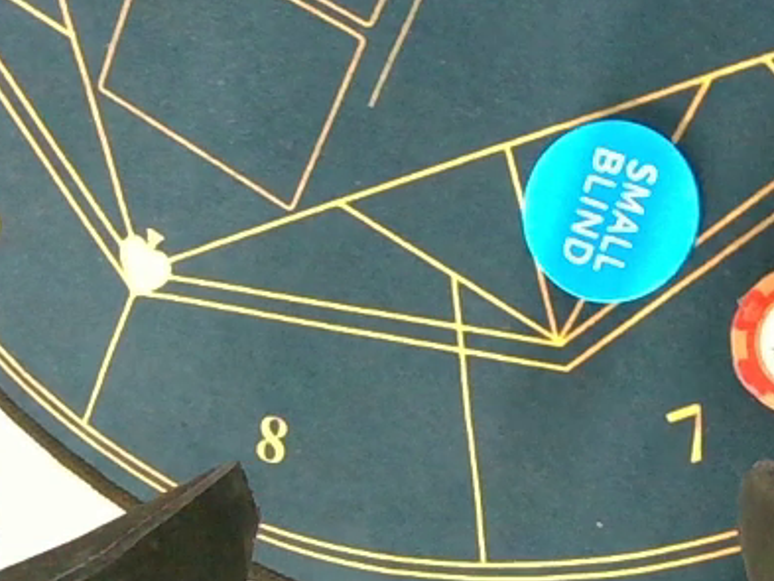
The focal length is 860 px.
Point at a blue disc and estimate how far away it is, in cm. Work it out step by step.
Pixel: (611, 211)
Edges: (611, 121), (611, 304)
Apparent size = 304 - 121 = 183 px
True size ~ 5.0 cm
Distance from the camera = focal length * true size / apparent size = 860 * 5.0 / 183 = 23.5 cm
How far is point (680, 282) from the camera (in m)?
0.240
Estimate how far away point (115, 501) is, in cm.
33.0
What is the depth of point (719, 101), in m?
0.228
